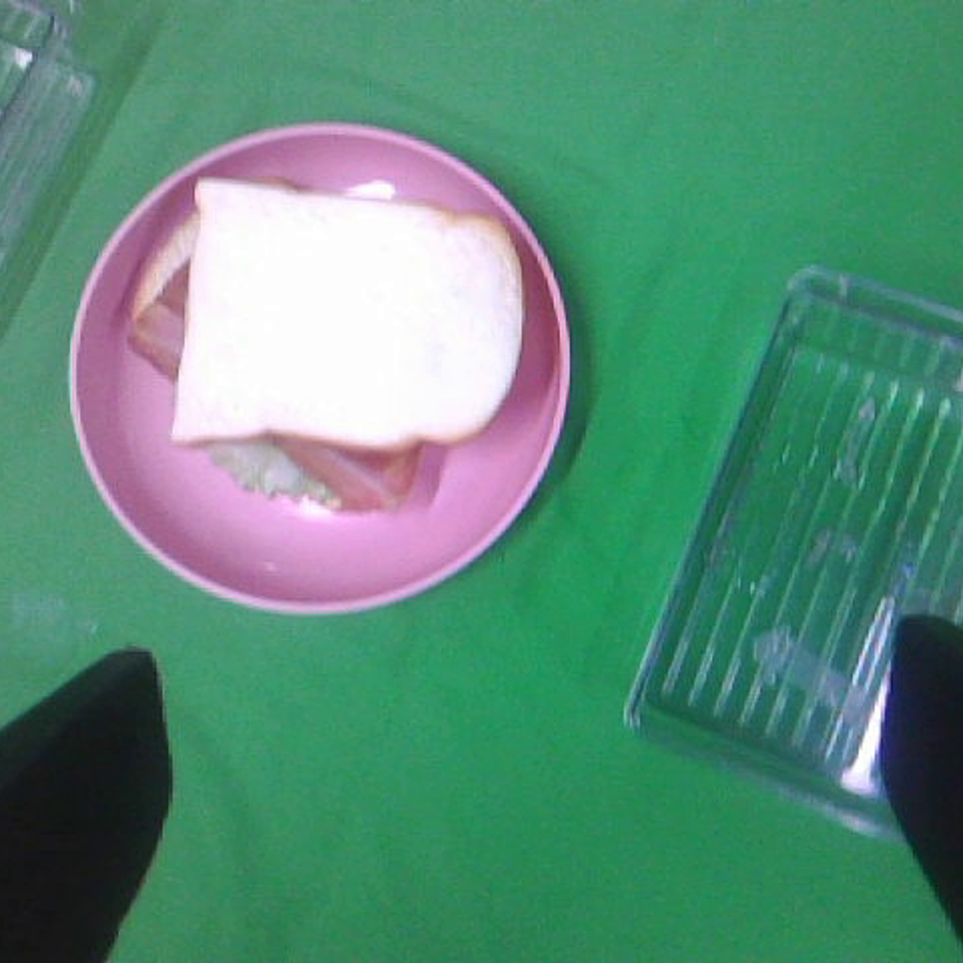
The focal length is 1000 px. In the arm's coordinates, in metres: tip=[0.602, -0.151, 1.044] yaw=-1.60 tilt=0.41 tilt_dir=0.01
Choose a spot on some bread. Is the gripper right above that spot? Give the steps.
Bread: pixel (356, 322)
Spot straight below the gripper: (502, 549)
Error right in the image ≈ -0.057 m
Error up in the image ≈ 0.089 m
Image right, in the arm's axes = (cos(yaw), sin(yaw)) = (cos(-1.60), sin(-1.60)) = (-0.029, -1.000)
Image up, in the arm's axes = (-sin(yaw), cos(yaw)) = (1.000, -0.029)
Move = error right × image right + error up × image up = -0.057 × (-0.029, -1.000) + 0.089 × (1.000, -0.029) = (0.091, 0.054) m
New position = tip + move = (0.602, -0.151) + (0.091, 0.054) = (0.693, -0.097) m
Distance to move = √(0.091² + 0.054²) = 0.106 m
Lined up (within 0.02 m)? 0.106 ≥ 0.02, so no
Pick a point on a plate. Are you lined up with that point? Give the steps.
Plate: pixel (261, 552)
Spot straight below the gripper: (502, 549)
Error right in the image ≈ -0.101 m
Error up in the image ≈ -0.001 m
Image right, in the arm's axes = (cos(yaw), sin(yaw)) = (cos(-1.60), sin(-1.60)) = (-0.029, -1.000)
Image up, in the arm's axes = (-sin(yaw), cos(yaw)) = (1.000, -0.029)
Move = error right × image right + error up × image up = -0.101 × (-0.029, -1.000) + (-0.001) × (1.000, -0.029) = (0.002, 0.101) m
New position = tip + move = (0.602, -0.151) + (0.002, 0.101) = (0.604, -0.050) m
Distance to move = √(0.002² + 0.101²) = 0.101 m
Lined up (within 0.02 m)? 0.101 ≥ 0.02, so no
